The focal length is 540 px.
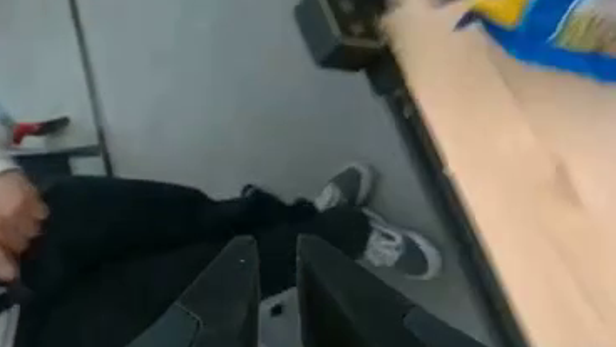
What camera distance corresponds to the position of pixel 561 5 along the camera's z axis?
10.58 inches

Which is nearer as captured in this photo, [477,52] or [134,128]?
[477,52]

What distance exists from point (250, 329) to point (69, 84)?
9.000 ft

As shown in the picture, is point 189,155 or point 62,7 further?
point 62,7

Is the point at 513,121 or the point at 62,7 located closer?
the point at 513,121

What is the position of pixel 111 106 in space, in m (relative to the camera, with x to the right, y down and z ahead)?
(-0.843, -0.286, 2.227)

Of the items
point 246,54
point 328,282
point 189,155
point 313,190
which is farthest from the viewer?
point 189,155

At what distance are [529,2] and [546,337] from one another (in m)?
0.17

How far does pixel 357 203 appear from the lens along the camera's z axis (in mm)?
1316

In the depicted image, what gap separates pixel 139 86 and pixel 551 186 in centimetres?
196.5

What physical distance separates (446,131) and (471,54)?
0.05 meters

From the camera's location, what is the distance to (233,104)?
5.534 ft

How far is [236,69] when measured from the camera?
1672 mm

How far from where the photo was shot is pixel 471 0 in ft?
1.06

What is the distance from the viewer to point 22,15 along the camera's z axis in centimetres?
294.8

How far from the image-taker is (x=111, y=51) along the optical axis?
2224 millimetres

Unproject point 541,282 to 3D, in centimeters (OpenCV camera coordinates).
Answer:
(11.9, 5.6, 30.4)

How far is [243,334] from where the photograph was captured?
6.7cm

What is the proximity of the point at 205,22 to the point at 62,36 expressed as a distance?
3.904ft

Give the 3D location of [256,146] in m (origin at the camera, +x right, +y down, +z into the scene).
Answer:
(-0.158, -0.080, 1.617)

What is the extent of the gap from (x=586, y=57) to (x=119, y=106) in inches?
83.86

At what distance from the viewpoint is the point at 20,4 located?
297.0 centimetres

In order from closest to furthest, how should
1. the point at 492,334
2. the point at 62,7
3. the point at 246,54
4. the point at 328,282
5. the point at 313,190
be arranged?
the point at 328,282 < the point at 492,334 < the point at 313,190 < the point at 246,54 < the point at 62,7
